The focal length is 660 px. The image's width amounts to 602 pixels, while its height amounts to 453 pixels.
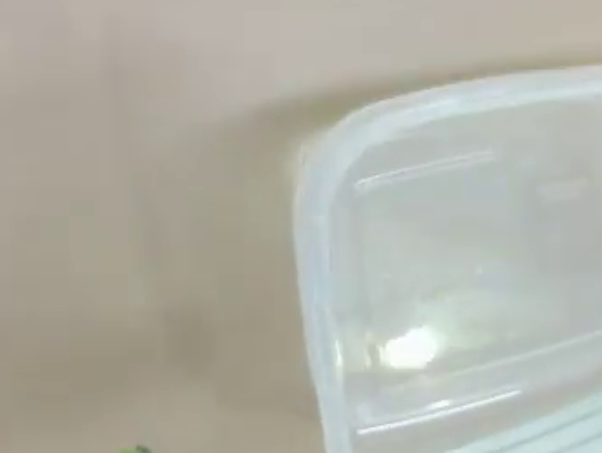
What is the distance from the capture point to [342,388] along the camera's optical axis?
32.9 centimetres

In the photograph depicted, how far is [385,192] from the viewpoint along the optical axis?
0.310 metres

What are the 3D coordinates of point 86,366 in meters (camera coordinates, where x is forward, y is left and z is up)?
(0.295, 0.101, -0.064)

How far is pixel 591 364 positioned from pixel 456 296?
11.1 cm

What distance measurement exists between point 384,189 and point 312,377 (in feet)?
0.327

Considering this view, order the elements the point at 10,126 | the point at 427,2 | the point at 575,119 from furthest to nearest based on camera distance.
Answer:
the point at 575,119
the point at 427,2
the point at 10,126

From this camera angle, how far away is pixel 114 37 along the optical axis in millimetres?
265

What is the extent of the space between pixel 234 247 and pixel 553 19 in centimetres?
19.6

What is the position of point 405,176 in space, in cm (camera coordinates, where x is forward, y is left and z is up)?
(31.1, -4.9, 2.4)

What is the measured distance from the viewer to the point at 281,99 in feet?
0.947

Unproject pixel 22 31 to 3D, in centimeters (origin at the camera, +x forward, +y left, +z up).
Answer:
(25.5, 11.6, 8.4)

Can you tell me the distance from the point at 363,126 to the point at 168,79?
90 millimetres

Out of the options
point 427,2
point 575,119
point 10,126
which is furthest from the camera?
point 575,119

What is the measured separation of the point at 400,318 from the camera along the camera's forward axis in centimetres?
32.8

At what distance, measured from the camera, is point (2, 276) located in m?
0.276

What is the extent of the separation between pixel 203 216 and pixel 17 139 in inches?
3.51

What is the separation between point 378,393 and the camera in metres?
0.336

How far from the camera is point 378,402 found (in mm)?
337

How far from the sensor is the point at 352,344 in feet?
1.067

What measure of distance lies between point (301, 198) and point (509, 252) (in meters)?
0.116

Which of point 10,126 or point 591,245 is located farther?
point 591,245

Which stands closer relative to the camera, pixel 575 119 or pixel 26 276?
pixel 26 276
